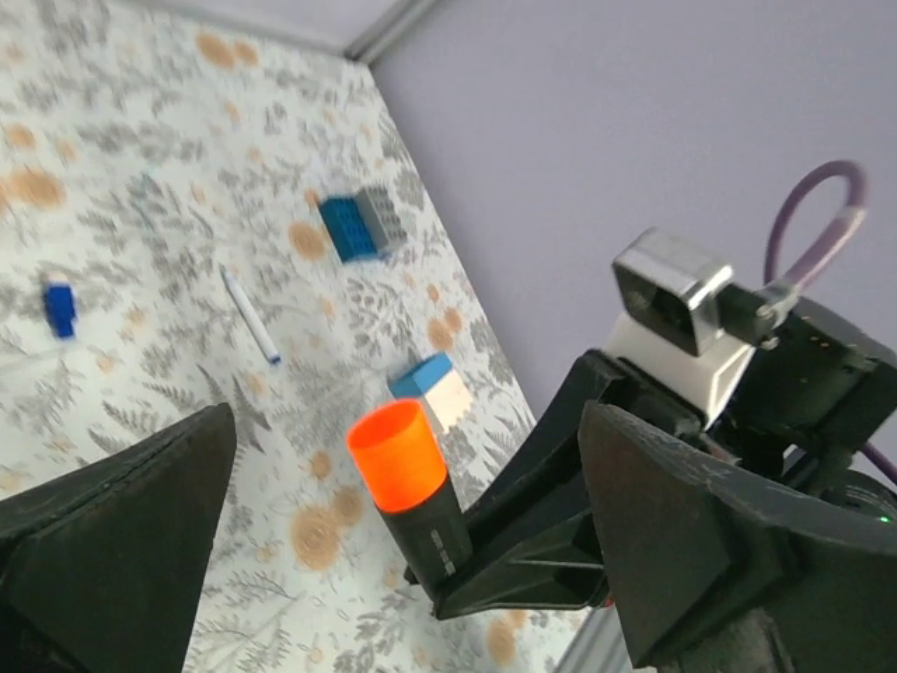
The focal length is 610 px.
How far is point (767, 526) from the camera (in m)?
0.072
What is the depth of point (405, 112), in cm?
78.2
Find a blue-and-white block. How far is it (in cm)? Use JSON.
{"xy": [433, 384], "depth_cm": 56.4}
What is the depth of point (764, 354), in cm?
28.0
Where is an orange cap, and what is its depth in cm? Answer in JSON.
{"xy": [391, 438], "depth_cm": 18.6}
